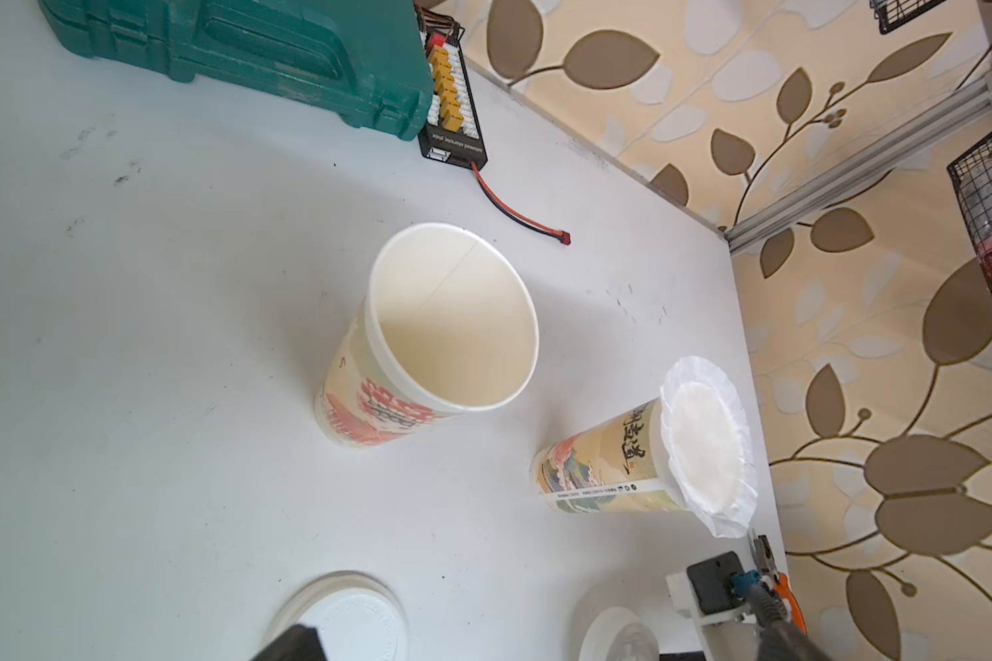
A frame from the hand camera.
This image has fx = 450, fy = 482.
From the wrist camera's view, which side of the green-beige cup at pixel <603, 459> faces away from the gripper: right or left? right
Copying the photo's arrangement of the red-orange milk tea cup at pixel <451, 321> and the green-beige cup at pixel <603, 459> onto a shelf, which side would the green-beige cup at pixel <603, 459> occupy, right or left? right
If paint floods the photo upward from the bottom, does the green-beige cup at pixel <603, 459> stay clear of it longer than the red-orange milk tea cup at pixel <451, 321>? no
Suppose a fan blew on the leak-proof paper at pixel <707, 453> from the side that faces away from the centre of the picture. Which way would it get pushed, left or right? left
